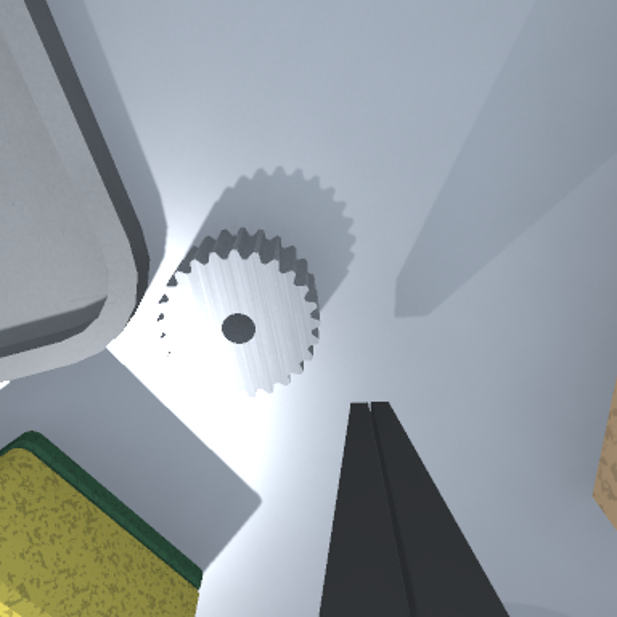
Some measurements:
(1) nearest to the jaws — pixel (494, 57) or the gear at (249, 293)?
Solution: The gear at (249, 293).
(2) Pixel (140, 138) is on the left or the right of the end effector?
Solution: Left.
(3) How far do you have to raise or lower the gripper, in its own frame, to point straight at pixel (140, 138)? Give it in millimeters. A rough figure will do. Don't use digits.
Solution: Up: fifty-five millimetres.
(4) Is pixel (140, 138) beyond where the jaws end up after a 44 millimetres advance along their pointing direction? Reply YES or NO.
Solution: NO.
